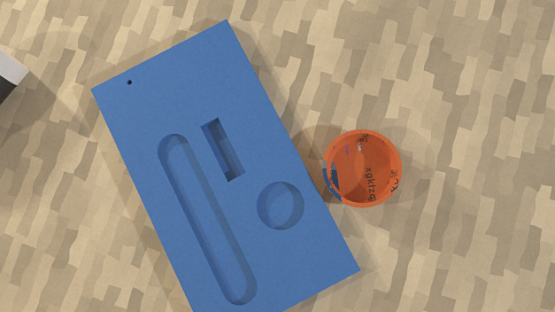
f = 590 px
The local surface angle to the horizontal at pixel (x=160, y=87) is 0°.
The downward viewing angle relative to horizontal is 79°.
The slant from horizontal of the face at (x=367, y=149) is 0°.
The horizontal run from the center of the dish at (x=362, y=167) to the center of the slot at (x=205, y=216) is 5 inches.
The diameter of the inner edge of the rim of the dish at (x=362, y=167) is 2 inches.
